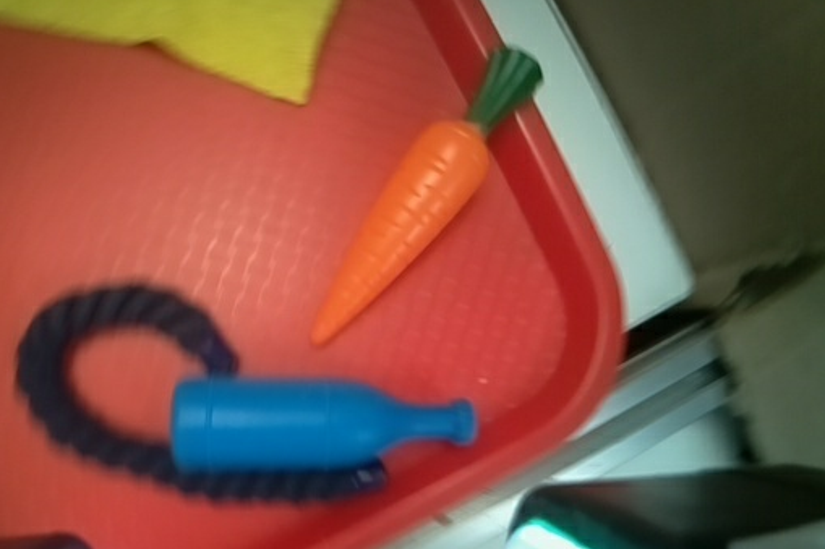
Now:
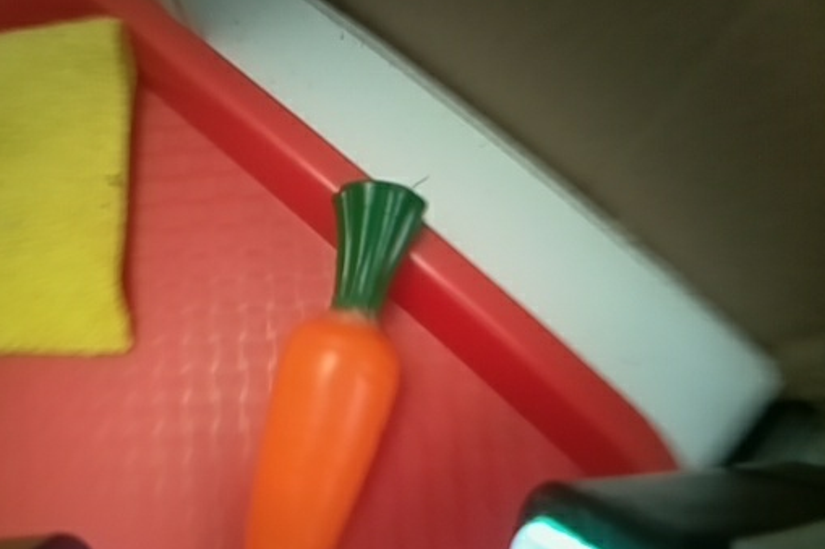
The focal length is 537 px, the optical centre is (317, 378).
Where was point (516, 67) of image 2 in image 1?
[618, 25]
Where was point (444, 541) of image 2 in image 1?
[463, 306]
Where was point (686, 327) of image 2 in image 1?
[652, 237]
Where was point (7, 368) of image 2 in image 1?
[208, 83]
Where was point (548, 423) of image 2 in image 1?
[553, 254]
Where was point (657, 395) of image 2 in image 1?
[619, 270]
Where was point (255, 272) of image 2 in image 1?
[405, 87]
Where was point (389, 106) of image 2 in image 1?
[527, 18]
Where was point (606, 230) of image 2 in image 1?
[628, 157]
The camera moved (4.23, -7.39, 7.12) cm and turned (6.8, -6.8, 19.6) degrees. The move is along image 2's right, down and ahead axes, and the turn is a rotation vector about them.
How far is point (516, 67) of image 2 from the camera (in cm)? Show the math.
In image 1: (618, 25)
Lens distortion: too large to triangulate
Estimated depth ≈ 13.6 cm
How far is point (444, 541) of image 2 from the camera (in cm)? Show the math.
In image 1: (463, 306)
Lens distortion: small
Without the rotation = (463, 306) rotated by (-6.8, 6.8, -19.6) degrees = (507, 311)
Disparity in y = 311 - 541 = -230 px
Pixels from centre = 311 - 378 = -67 px
Depth = (focal length · move down - pixels from centre · move ahead) / disparity = (537 · (-7.39) - (-67) · 7.12) / (-230) = (-3968.43 - (-477.04)) / (-230) = -3491.39 / (-230) = 15.2 cm
